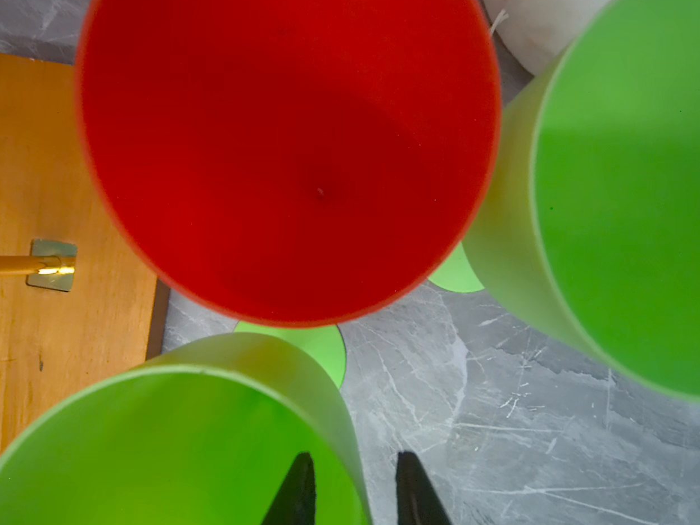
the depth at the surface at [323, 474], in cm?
13.3 centimeters
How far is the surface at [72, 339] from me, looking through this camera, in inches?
8.6 inches
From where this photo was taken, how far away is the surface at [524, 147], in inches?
3.0 inches
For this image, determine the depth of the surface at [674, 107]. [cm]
11.5 centimeters
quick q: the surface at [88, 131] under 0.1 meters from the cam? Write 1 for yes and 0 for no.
1
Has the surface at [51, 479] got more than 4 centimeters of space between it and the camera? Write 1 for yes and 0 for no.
1
